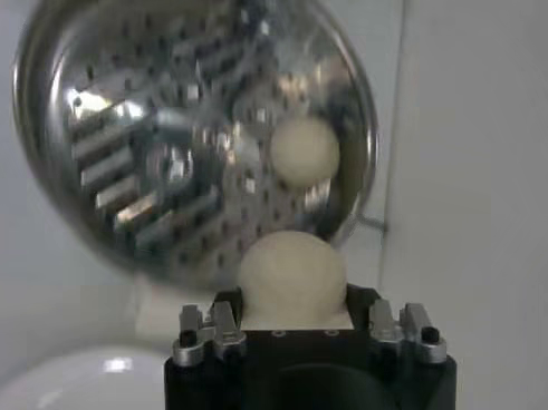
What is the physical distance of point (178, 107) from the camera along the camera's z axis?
1.177 ft

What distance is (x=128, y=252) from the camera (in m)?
0.316

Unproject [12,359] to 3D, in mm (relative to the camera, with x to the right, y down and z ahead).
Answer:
(-285, 168, 398)

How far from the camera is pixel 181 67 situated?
367mm

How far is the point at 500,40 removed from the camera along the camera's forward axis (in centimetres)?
50.7

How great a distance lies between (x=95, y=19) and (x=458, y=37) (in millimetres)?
528

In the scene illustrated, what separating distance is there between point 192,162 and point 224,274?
0.368ft

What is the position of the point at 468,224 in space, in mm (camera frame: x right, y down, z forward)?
(262, 26, 489)

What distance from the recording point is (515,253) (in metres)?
0.425

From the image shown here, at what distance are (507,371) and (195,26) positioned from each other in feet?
1.654

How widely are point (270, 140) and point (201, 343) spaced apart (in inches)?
10.40

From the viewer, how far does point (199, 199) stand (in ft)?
1.152

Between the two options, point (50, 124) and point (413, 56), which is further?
point (413, 56)

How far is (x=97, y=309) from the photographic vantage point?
0.436 m

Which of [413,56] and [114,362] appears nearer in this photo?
[114,362]

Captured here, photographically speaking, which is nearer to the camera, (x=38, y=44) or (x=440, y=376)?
(x=440, y=376)

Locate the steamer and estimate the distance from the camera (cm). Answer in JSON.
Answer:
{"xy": [144, 179], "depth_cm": 33.5}

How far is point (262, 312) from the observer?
0.216 metres
